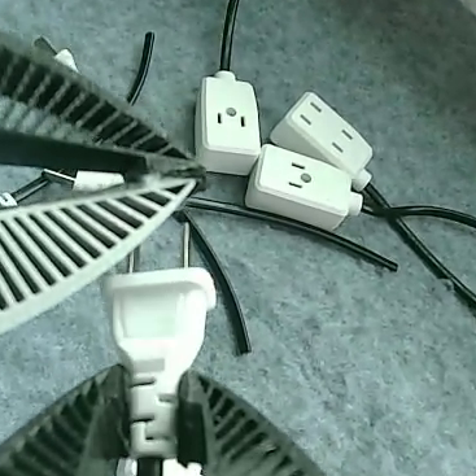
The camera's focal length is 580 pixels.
The plug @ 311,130 is where the smooth white plastic socket block @ 228,136 has to end up. Which way does it move, left or right?
a. right b. left
-> a. right
Is the 1.4 centimetres opening of the gripper too small for the smooth white plastic socket block @ 228,136?
a. No b. Yes
-> b. Yes
